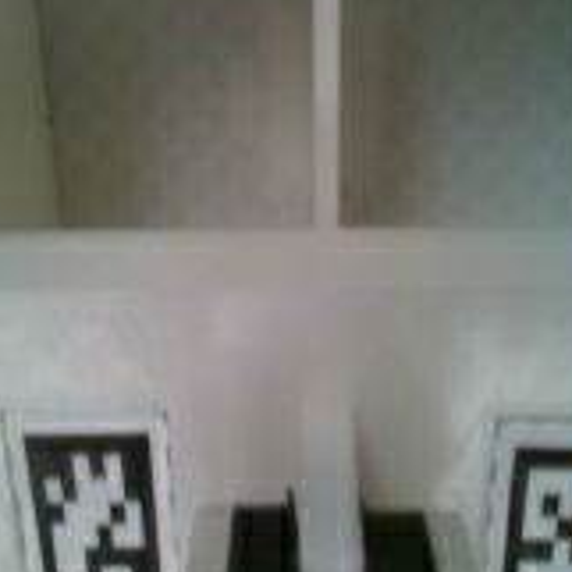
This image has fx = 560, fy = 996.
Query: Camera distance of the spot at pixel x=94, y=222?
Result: The camera is 0.138 m from the spot at pixel x=94, y=222.
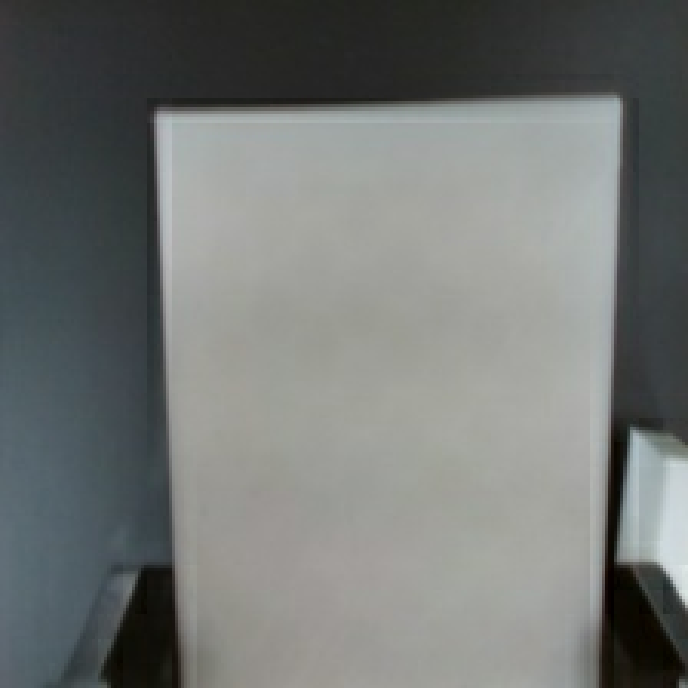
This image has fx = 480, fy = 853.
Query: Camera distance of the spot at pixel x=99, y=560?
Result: The camera is 0.249 m from the spot at pixel x=99, y=560.
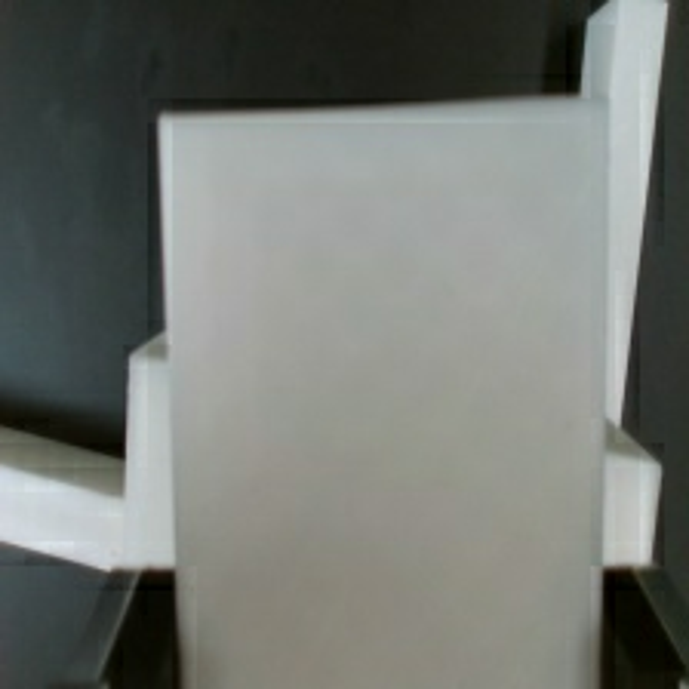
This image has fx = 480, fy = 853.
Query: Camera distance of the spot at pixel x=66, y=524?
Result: The camera is 0.208 m from the spot at pixel x=66, y=524.
